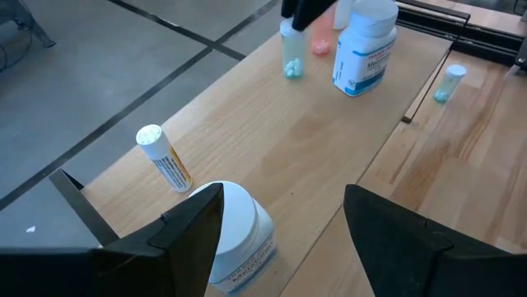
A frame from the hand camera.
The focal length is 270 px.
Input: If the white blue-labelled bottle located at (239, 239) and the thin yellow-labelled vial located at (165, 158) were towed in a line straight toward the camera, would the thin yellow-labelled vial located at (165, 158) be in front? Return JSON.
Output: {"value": "no"}
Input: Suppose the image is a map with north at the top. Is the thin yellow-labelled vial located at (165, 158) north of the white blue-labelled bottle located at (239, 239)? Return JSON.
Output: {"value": "yes"}
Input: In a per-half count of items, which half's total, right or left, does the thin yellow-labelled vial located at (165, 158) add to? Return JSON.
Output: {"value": "left"}
